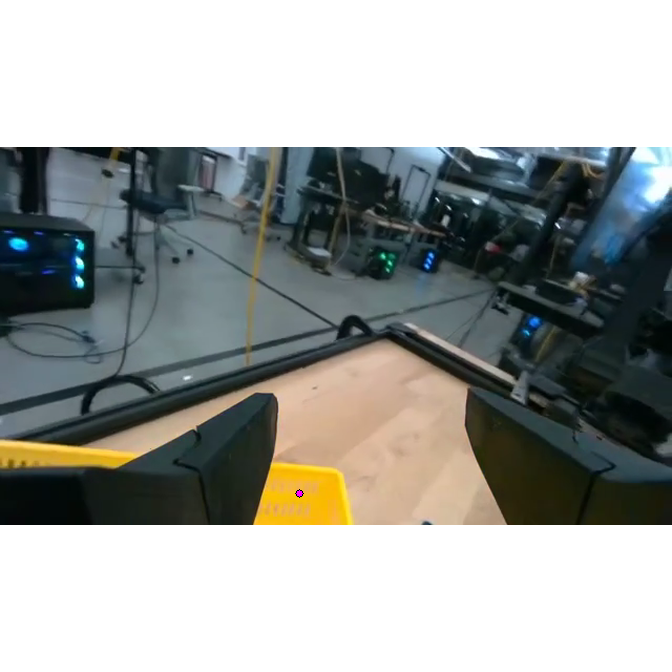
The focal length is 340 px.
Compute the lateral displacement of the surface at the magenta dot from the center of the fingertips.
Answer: Left 44 mm.
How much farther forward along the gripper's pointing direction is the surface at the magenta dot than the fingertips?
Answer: Approximately 131 mm.
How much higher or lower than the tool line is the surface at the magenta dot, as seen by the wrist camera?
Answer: Down 168 mm.
